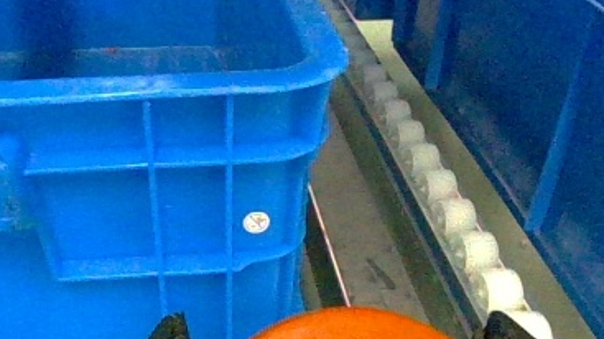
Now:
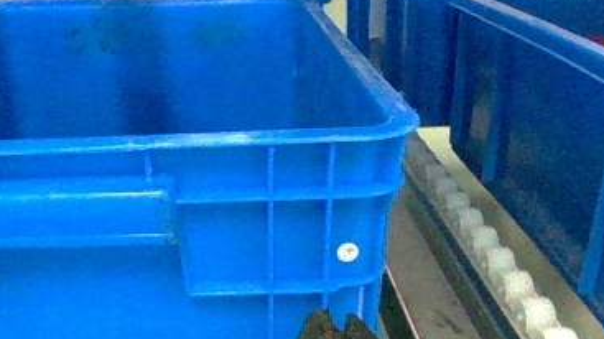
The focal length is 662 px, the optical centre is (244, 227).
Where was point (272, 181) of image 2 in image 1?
[152, 144]
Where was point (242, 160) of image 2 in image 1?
[111, 117]
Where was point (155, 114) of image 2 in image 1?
[50, 10]
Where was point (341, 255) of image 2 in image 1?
[248, 227]
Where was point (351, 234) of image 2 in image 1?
[260, 202]
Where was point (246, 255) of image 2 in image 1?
[126, 233]
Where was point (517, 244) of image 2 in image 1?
[460, 165]
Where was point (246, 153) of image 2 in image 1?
[114, 109]
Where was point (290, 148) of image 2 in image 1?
[173, 103]
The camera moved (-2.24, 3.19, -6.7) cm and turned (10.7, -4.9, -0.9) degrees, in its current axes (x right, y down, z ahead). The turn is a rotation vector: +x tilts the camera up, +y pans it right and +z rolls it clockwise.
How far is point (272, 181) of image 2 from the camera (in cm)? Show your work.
Match in image 1: (152, 144)
Lens distortion: small
With the camera's turn undone = (152, 144) rotated by (-10.7, 4.9, 0.9) degrees = (210, 267)
Shift in y = 267 - 181 = 86 px
Pixels from centre = 267 - 227 = 40 px
Depth = (focal length * move down - pixels from centre * move ahead) / shift = (662 * 3.19 - 40 * (-6.7)) / 86 = (2111.78 - (-268)) / 86 = 2379.78 / 86 = 27.7 cm
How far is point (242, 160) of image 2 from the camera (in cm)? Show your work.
Match in image 1: (111, 117)
Lens distortion: small
With the camera's turn undone = (111, 117) rotated by (-10.7, 4.9, 0.9) degrees = (171, 241)
Shift in y = 241 - 160 = 81 px
Pixels from centre = 241 - 227 = 14 px
Depth = (focal length * move down - pixels from centre * move ahead) / shift = (662 * 3.19 - 14 * (-6.7)) / 81 = (2111.78 - (-93.8)) / 81 = 2205.58 / 81 = 27.2 cm
